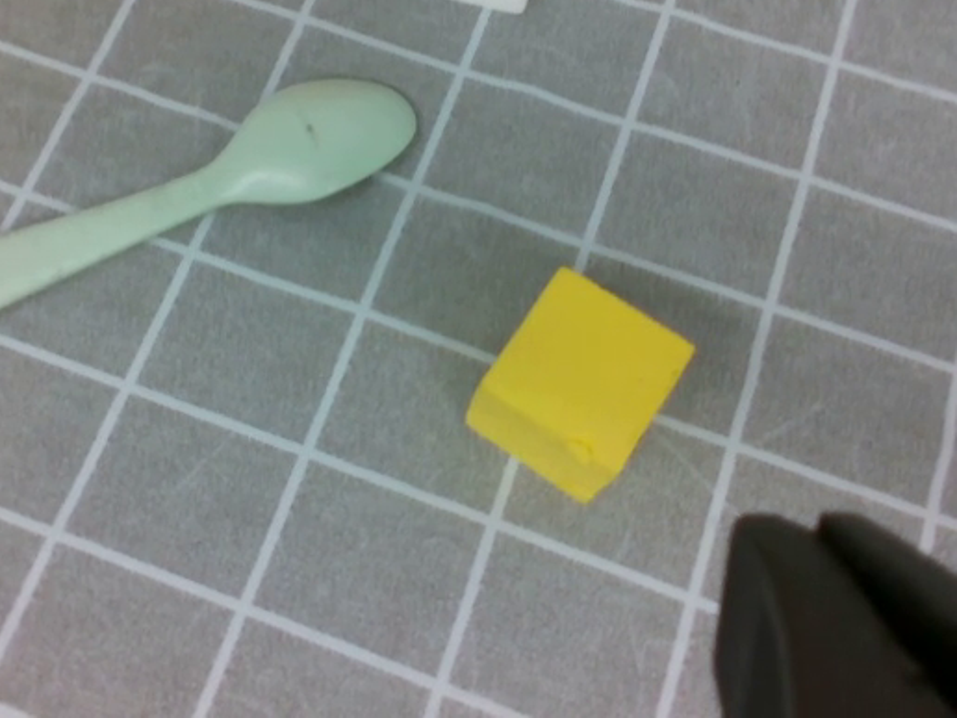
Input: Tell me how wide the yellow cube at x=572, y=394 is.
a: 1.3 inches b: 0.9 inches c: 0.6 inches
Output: a: 1.3 inches
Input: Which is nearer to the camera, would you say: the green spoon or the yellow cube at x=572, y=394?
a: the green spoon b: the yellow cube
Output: b: the yellow cube
